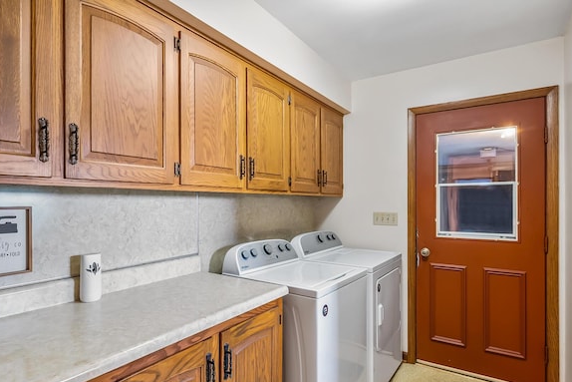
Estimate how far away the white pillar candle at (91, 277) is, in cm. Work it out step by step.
Edge pixels: (90, 253), (90, 302)
Actual size ≈ 19.6 cm
Apparent size = 302 − 253 = 49 px
Focal length ≈ 340 px
Depth = focal length × actual size ÷ apparent size = 340 × 19.6 ÷ 49 = 136.0 cm
